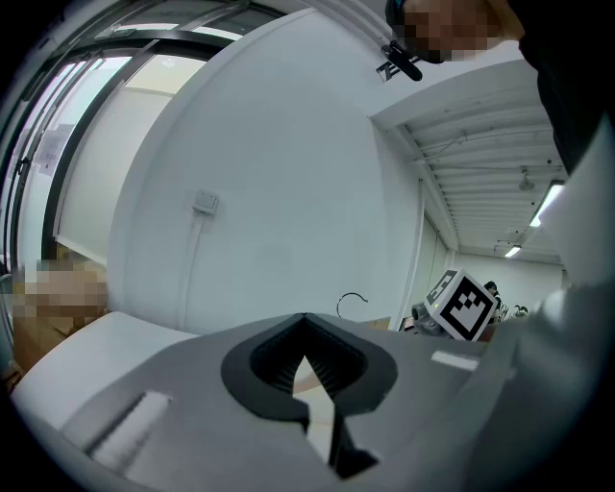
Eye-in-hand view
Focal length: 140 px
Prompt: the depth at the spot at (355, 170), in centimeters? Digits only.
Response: 89.3

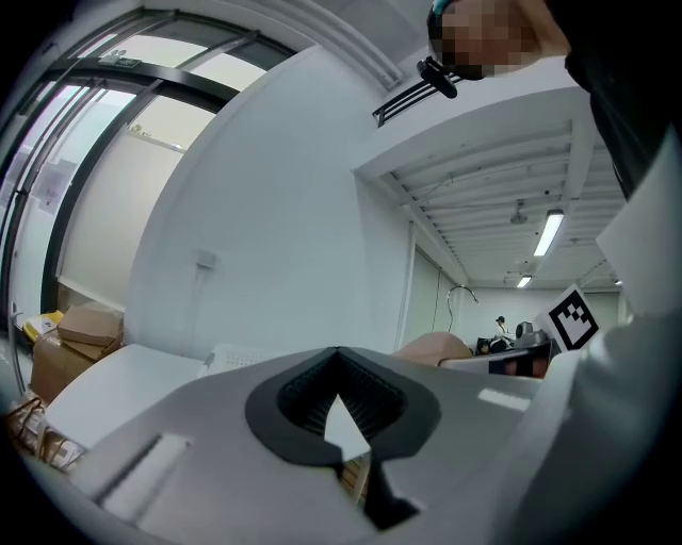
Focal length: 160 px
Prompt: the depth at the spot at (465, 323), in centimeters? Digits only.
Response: 444.0

